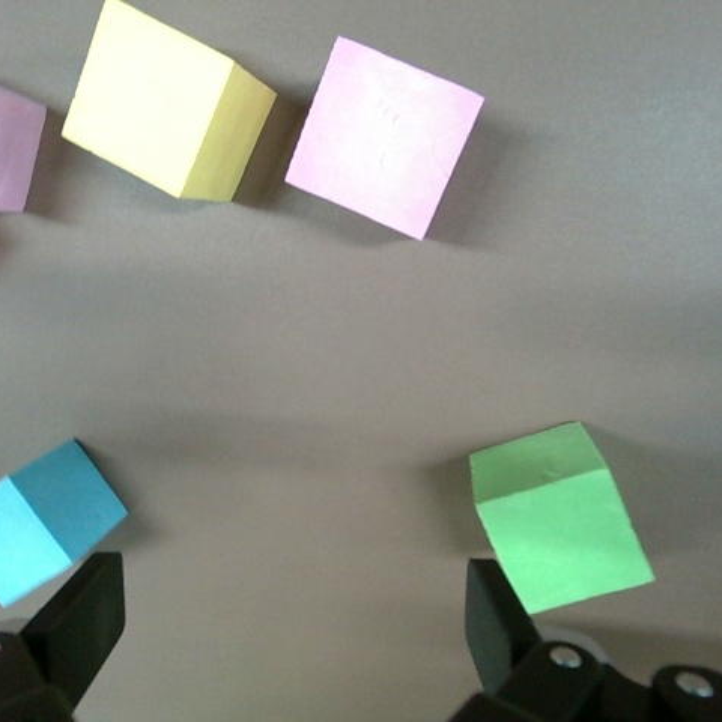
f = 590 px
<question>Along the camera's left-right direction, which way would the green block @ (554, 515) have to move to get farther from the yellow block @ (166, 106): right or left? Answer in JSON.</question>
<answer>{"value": "right"}</answer>
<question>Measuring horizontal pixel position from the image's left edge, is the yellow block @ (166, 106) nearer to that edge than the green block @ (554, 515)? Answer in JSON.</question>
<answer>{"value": "yes"}</answer>
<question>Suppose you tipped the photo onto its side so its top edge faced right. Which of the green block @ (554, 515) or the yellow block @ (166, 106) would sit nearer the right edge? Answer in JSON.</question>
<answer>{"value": "the yellow block"}</answer>
